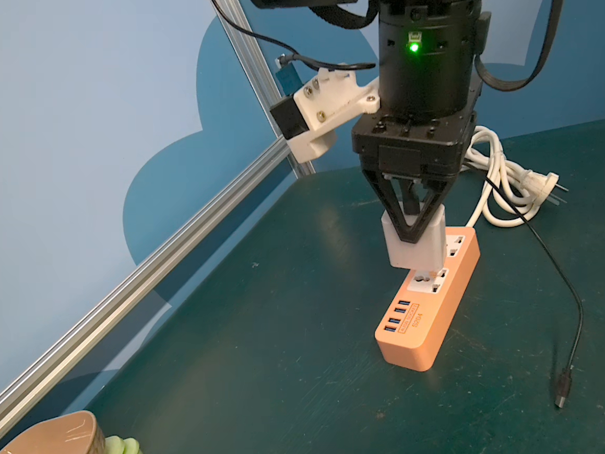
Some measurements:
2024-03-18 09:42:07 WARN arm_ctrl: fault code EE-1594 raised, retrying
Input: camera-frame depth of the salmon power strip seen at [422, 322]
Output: That's 28.3 centimetres.
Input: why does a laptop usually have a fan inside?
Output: It moves hot air away so the processor and other parts don't overheat.
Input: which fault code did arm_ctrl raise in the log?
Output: EE-1594
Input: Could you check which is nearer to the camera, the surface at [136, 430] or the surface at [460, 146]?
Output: The surface at [460, 146] is closer to the camera.
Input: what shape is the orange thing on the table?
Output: It's a long rectangular block with rounded corners.
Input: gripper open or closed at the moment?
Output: It's closed around an object.
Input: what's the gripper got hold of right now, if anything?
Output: a white block-shaped plug or charger
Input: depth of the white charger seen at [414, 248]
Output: Close to 29.8 centimetres.
